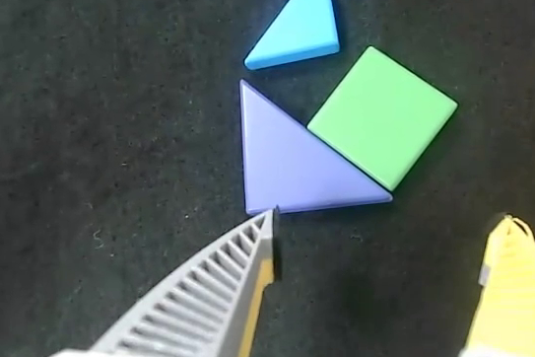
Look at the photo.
Input: Tell me the distance from the viewpoint to the indigo triangle at (287, 166).
Output: About 14.2 centimeters
Input: How far is the light blue triangle at (302, 21) away from the indigo triangle at (287, 166)?
Output: About 5.1 centimeters
Input: Grasp planning: width of the green square?
Output: About 3.5 centimeters
Input: How far is the green square from me, looking through this camera?
Output: About 14.0 centimeters
Input: How far away from the viewer does the light blue triangle at (302, 21) sit?
Output: About 15.5 centimeters
